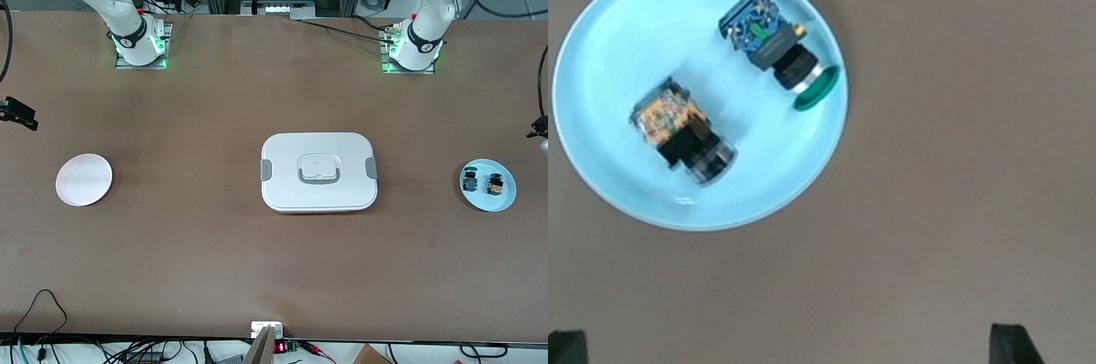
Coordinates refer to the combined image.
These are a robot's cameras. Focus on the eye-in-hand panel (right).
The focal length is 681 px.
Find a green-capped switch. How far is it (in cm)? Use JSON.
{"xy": [779, 53], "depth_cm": 42.0}
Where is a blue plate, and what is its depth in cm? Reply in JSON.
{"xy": [604, 97], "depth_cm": 44.0}
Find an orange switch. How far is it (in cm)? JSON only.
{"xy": [685, 135], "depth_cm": 42.7}
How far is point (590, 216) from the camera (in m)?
0.466
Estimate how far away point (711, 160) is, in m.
0.439
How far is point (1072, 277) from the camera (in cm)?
56.1
